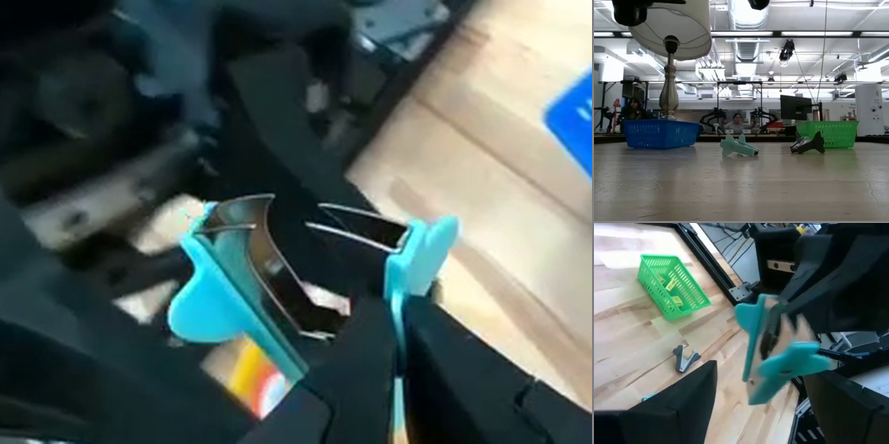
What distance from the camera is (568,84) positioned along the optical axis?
1.418 ft

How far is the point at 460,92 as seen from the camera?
1.618ft

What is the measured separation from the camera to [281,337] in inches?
5.17

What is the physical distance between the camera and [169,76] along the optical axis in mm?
178

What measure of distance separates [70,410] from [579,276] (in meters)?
0.336

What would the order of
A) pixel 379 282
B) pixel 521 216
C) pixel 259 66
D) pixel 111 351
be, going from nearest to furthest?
pixel 111 351, pixel 379 282, pixel 259 66, pixel 521 216

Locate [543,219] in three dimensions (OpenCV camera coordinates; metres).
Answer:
(0.159, -0.002, 0.412)

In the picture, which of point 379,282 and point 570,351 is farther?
point 570,351

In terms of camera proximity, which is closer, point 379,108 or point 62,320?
point 62,320

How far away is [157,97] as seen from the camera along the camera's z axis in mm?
175

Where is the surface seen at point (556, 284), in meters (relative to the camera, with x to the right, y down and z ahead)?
(0.159, 0.038, 0.392)

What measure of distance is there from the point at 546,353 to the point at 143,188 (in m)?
0.292

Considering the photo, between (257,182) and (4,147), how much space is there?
0.188 ft

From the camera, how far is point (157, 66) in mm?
179

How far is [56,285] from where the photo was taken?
12.1 cm

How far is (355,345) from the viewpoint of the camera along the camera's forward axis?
0.085 meters

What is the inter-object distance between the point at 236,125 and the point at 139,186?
3.1cm

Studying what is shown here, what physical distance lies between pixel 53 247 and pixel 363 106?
1.307ft

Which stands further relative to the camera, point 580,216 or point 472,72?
point 472,72

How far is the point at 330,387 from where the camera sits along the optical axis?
7.3cm

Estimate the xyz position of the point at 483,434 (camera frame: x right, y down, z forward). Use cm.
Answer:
(1.8, 2.1, 6.3)

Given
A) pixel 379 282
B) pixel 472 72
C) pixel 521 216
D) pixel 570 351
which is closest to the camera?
pixel 379 282

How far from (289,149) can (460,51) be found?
39.1 cm
